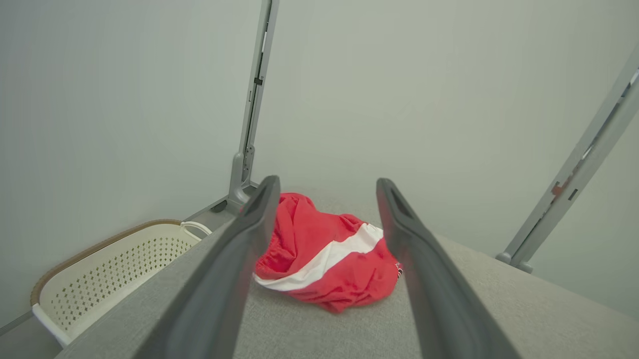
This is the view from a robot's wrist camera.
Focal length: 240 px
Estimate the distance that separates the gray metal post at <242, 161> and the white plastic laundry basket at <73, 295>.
54.1 cm

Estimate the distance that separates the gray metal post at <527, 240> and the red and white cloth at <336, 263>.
74.9 cm

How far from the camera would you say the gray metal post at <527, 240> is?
71.5 cm

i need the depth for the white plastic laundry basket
44.7 cm

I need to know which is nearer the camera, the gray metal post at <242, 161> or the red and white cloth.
the red and white cloth

